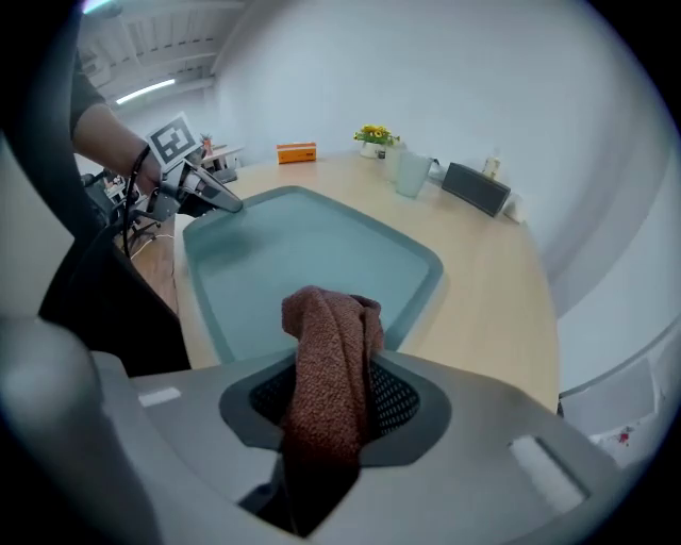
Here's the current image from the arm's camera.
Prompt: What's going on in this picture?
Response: A gripper holds a brown textured cloth over a blue-green tray on a pale wooden table, with yellow flowers and a few other objects near the wall and a person's arm with another gripper device on the left.

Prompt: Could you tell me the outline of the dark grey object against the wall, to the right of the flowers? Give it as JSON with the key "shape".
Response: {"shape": "rectangular"}

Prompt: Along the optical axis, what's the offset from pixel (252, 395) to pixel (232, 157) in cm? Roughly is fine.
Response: About 240 cm.

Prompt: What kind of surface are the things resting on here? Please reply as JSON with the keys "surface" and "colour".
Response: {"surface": "table", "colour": "light wood"}

